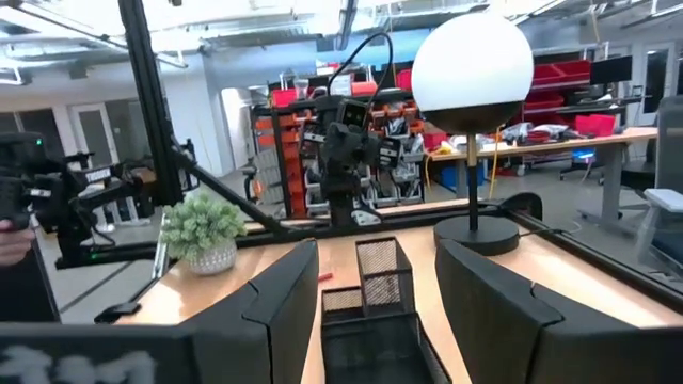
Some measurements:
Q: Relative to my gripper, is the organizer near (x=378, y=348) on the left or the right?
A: Going by the photo, right.
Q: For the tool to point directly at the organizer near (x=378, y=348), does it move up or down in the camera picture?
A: Down.
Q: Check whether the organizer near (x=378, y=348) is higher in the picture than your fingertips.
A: No.
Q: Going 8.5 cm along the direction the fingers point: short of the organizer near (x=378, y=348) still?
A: Yes.
